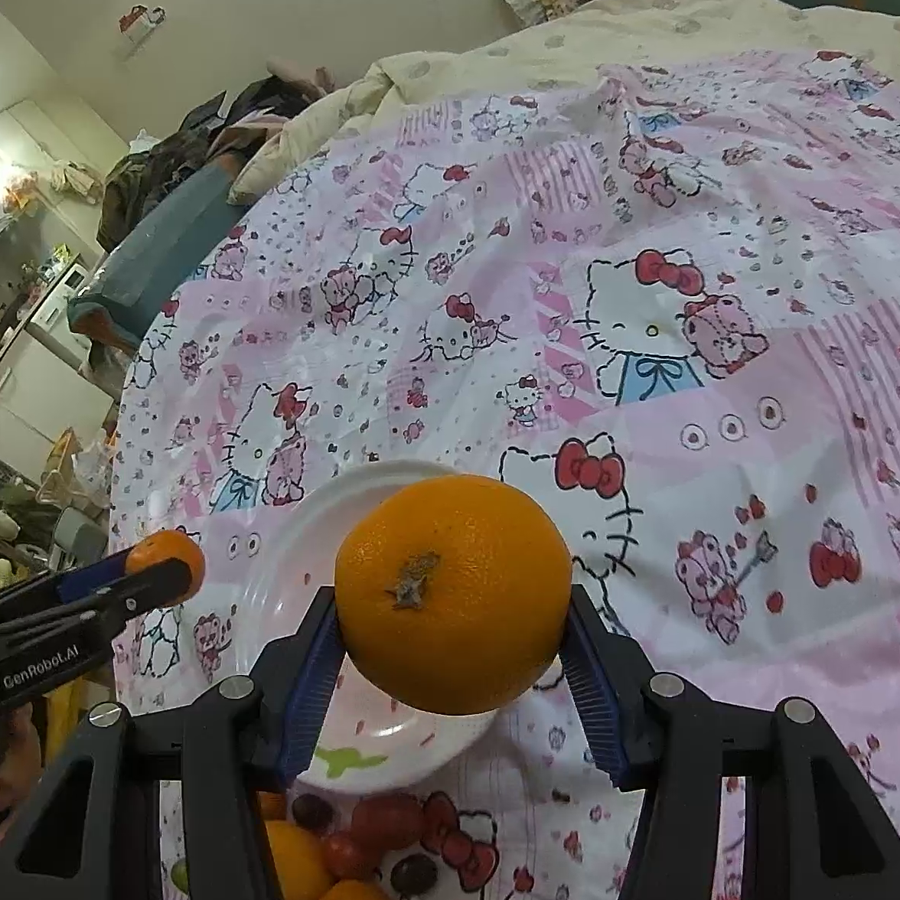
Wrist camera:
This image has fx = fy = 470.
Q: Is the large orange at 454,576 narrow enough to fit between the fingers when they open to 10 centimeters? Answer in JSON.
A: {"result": true}
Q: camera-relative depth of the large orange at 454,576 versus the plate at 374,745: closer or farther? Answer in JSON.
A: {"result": "closer"}
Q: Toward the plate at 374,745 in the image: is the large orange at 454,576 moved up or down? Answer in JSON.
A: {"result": "down"}
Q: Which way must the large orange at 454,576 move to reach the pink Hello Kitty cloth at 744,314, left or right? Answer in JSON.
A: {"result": "right"}
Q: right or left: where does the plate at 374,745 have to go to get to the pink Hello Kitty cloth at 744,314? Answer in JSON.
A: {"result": "right"}
